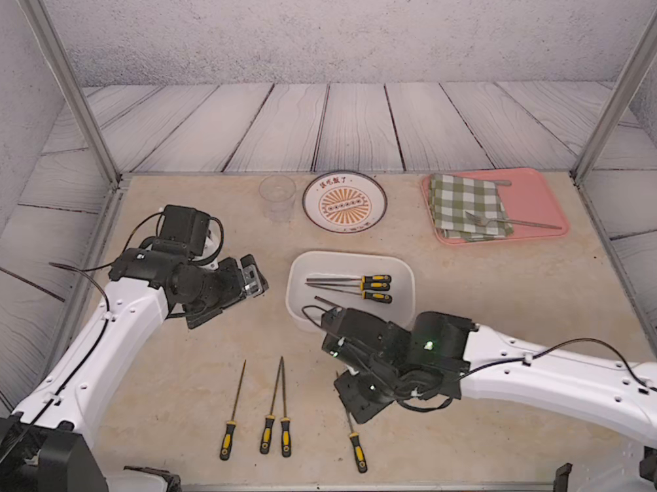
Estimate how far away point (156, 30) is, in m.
0.984
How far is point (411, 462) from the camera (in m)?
0.814
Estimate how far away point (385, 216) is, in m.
1.137
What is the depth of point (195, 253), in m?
0.671
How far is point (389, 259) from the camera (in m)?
0.999
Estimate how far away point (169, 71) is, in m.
1.057
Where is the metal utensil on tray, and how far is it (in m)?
(477, 220), 1.125 m
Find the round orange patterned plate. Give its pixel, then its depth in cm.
(343, 200), 117.9 cm
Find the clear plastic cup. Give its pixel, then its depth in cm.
(277, 193), 114.9 cm
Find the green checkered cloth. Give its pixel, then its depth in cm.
(451, 198), 116.7 cm
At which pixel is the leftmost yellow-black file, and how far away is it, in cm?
(228, 444), 82.0 cm
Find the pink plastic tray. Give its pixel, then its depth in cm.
(532, 208), 116.1 cm
